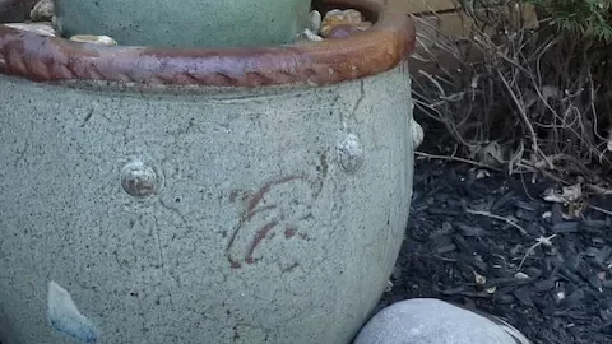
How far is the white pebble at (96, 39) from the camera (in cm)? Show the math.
Opposite edges: (70, 37), (117, 43)
True size ≈ 8.2 cm
Size in pixels = √((117 − 70)² + (43 − 37)²) = 47 px
Focal length ≈ 1050 px
Distance = focal length × true size ÷ size in pixels = 1050 × 8.2 ÷ 47 = 183.2 cm
